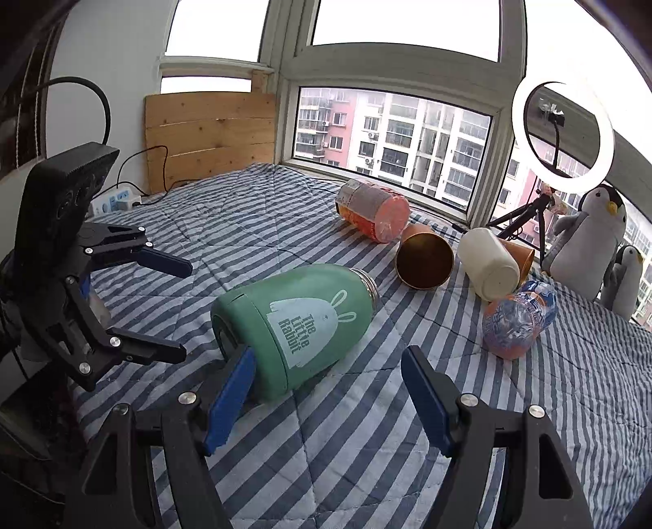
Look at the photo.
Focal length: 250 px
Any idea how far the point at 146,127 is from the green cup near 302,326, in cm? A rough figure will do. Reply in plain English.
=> About 65 centimeters apart.
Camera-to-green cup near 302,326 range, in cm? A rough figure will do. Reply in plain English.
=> It's about 14 centimeters away.
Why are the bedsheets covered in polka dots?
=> They aren't; the sheets are striped.
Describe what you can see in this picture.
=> Several cups and bottles lie on a blue and white striped bedspread beside a window, with black robot grippers in front, a ring light and two toy penguins on the right, and apartment buildings outside.
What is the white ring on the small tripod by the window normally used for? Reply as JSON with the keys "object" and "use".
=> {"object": "ring light", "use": "giving even lighting for photos or videos"}
